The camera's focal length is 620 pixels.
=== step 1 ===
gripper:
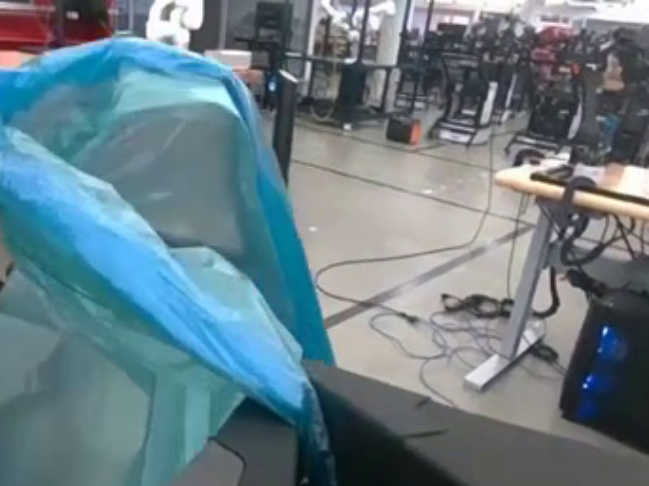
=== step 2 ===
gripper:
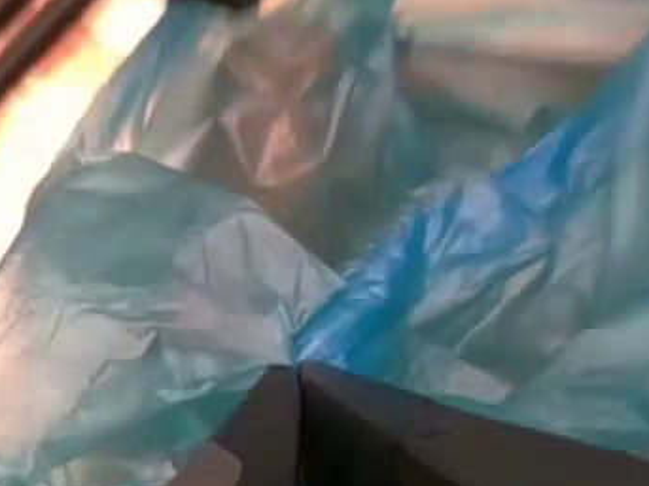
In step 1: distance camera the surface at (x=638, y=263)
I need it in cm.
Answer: 242cm from the camera.
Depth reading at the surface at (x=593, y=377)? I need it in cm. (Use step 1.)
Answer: The depth is 230cm.
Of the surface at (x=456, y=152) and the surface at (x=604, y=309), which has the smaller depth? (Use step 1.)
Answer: The surface at (x=604, y=309) is nearer the lens.
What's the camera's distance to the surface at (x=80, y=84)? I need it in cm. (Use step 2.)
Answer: That's 49cm.
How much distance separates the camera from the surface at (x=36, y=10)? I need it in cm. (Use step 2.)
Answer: It's roughly 50cm from the lens.
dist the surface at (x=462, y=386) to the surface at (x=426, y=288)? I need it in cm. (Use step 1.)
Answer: I get 90cm.
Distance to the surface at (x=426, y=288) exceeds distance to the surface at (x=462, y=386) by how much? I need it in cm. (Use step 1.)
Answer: Roughly 84cm.
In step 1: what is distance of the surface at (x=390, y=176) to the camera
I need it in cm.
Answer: About 534cm.
